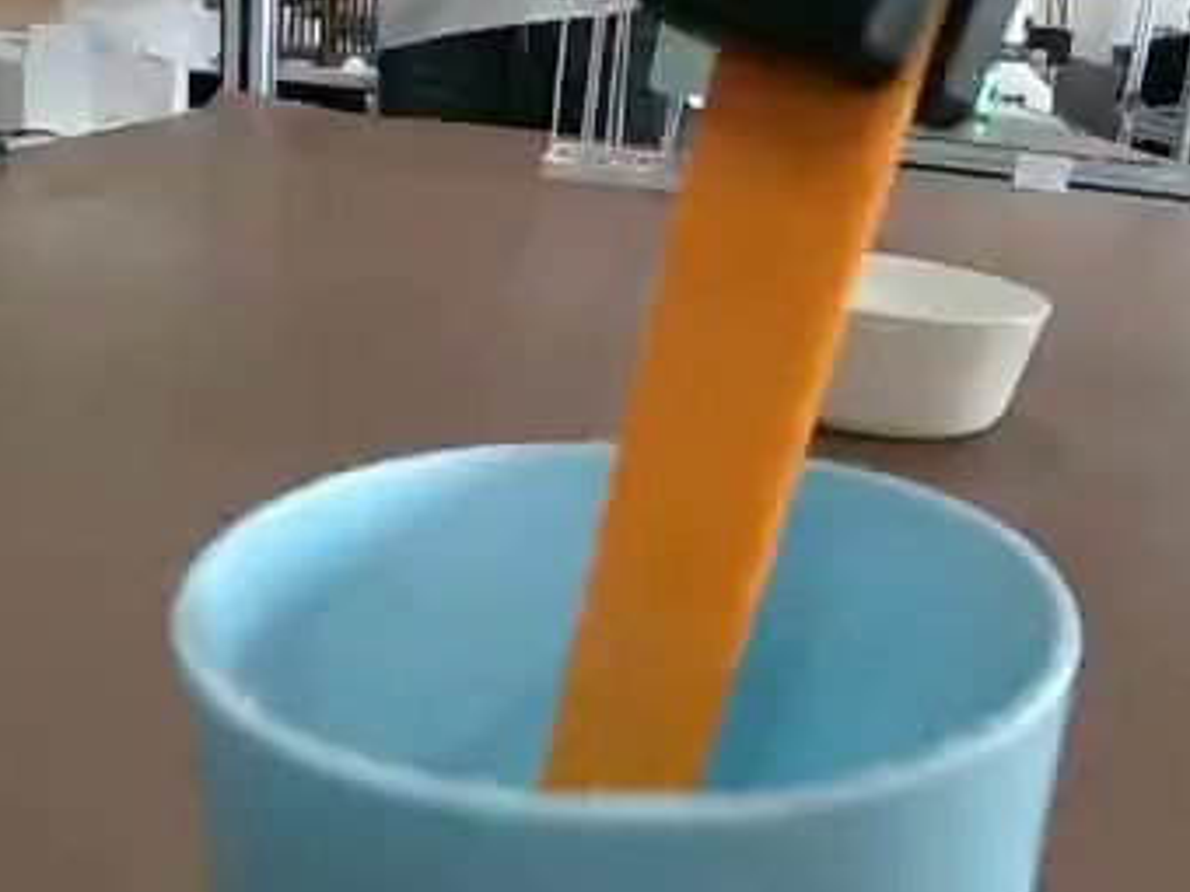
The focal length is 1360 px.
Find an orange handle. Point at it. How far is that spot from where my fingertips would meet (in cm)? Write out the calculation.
Where the fingertips would meet: pixel (655, 848), depth ≈ 15.6 cm
Orange handle: pixel (729, 425), depth ≈ 11.0 cm
Ahead = object depth - fingertip depth = 11.0 - 15.6 = -4.6 cm
Right of the fingertips ≈ 0.8 cm
Down from the fingertips ≈ -4.9 cm
Total distance = √(ahead² + right² + down²) = √((-4.6)² + 0.8² + (-4.9)²) = 6.8 cm
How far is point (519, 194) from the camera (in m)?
0.925
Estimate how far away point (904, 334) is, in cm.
44.8
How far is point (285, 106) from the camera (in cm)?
132.1
